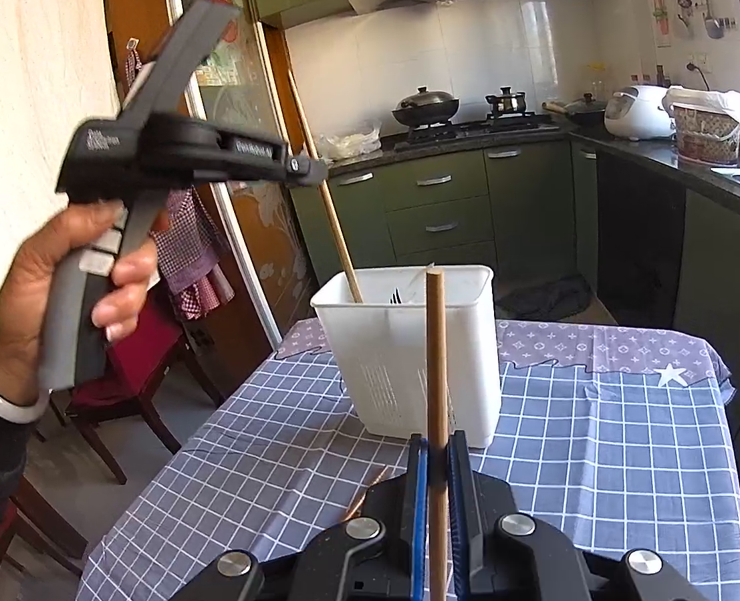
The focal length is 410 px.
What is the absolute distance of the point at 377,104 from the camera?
2.065 meters

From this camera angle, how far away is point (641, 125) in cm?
112.2

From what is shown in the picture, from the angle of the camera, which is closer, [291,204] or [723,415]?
[723,415]

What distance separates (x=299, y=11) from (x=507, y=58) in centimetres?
110.6

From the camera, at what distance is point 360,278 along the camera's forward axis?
0.378 meters

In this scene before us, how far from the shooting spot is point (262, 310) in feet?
4.683

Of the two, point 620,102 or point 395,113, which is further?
point 395,113

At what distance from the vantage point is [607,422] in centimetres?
32.5

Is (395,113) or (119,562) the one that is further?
(395,113)

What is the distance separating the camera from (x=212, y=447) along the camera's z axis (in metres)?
0.450

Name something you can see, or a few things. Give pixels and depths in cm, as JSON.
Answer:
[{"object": "dark red chair", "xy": [127, 376], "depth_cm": 120.3}, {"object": "table", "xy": [601, 443], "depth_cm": 30.8}]

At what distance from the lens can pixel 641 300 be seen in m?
1.178

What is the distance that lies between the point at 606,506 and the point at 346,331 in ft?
0.844

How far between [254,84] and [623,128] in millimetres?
1513

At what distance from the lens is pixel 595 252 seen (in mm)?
1568

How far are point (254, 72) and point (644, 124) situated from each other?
1.610m

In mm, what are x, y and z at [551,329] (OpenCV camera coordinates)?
(226, 33, 477)

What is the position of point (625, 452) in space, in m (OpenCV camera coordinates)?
(0.222, 0.130, 0.290)
